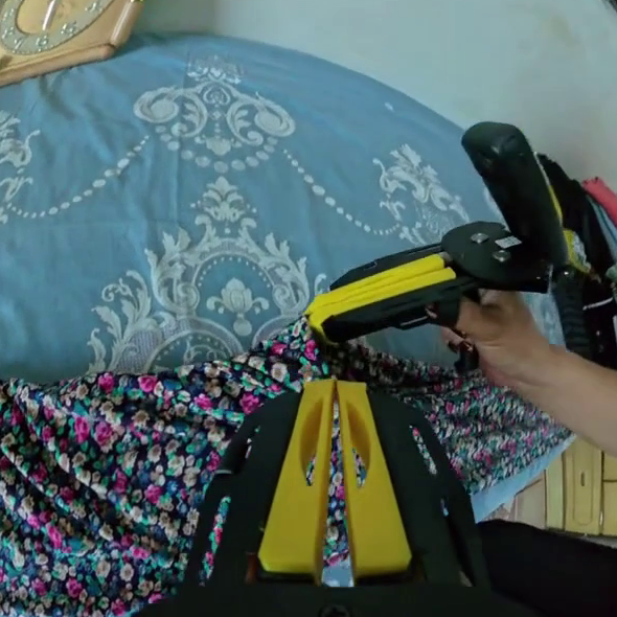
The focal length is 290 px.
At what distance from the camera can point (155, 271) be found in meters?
0.264

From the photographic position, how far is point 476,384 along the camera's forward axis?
32.8 cm

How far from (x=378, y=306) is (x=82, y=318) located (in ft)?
0.806

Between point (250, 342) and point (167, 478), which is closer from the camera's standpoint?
point (167, 478)

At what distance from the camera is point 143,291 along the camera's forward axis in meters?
0.253

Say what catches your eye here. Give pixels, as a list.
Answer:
- bed (39,230)

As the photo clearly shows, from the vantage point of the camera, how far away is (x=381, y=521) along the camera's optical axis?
5.7 cm

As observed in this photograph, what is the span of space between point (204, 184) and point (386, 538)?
0.361m

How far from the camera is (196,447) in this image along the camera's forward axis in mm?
205

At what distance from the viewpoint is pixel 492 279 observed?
0.158 meters

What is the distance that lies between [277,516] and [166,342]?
217 mm

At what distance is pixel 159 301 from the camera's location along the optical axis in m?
0.254

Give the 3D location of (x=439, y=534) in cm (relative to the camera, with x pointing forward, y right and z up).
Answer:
(5.1, 3.2, -5.3)

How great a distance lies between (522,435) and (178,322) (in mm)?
513

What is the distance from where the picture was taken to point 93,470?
0.542ft

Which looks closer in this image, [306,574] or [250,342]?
[306,574]

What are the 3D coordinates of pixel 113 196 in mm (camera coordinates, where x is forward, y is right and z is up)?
(276, -206, 133)

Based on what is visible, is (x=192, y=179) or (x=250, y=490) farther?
(x=192, y=179)
